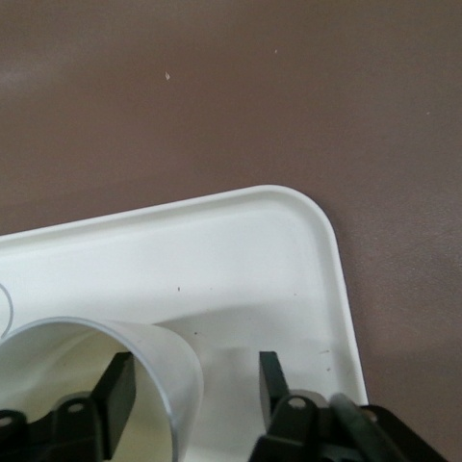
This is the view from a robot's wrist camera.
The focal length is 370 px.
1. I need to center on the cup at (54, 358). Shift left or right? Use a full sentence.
The cup at (54, 358) is positioned to the gripper's left.
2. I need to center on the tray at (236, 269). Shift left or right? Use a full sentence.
The tray at (236, 269) is positioned to the gripper's right.
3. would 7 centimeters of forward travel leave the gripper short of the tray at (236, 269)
no
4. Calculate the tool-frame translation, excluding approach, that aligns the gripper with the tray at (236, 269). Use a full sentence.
The sideways and vertical offset from the gripper's axis to the tray at (236, 269) is 2.1 centimeters right and 3.6 centimeters up.
